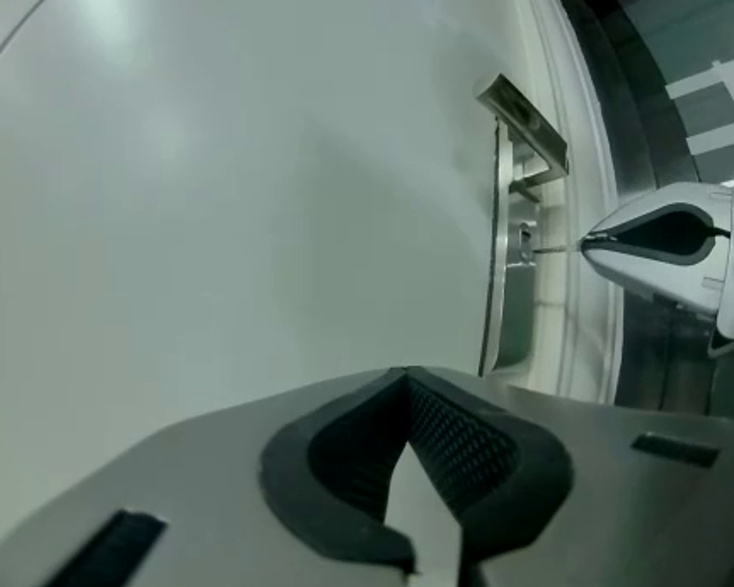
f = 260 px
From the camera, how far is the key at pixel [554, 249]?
It's roughly 22.9 cm from the lens.
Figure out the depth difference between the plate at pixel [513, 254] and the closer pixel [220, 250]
Estimated 8.4 cm.
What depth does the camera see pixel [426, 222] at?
It's about 18.1 cm away.
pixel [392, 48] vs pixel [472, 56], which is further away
Pixel [472, 56] is the farther one.
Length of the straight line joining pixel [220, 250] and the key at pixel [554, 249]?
approx 29.6 cm
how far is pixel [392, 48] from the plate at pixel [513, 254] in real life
roughly 22.0 cm
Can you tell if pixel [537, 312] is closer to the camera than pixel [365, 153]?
no
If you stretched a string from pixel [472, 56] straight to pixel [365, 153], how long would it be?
Just about 21.7 cm.
